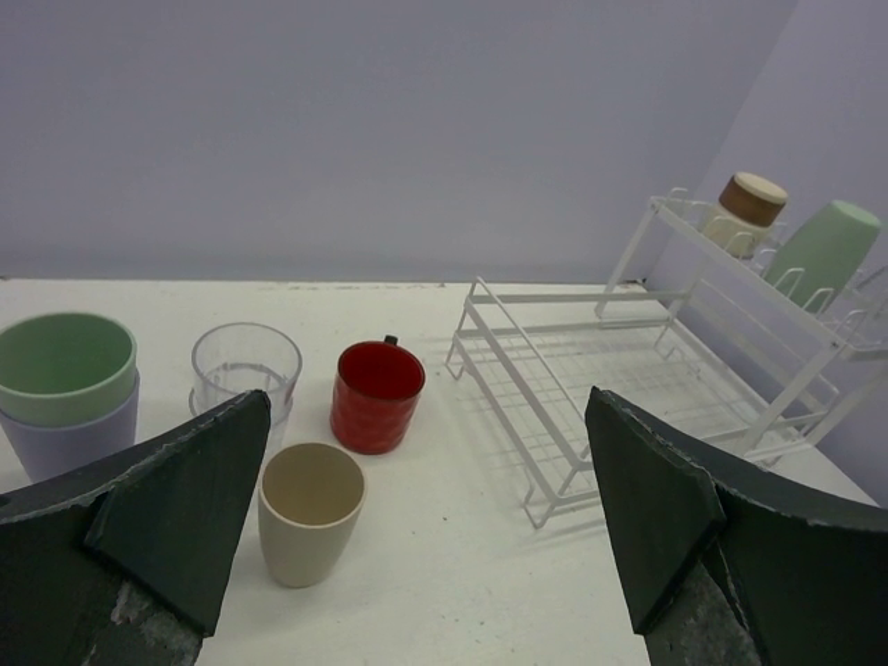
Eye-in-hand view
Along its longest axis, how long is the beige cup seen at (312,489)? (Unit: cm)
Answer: 11.0 centimeters
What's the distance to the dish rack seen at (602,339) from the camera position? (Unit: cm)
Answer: 86.7 centimeters
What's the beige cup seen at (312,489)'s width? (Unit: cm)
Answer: 6.7 centimeters
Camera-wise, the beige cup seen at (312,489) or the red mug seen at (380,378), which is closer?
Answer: the beige cup
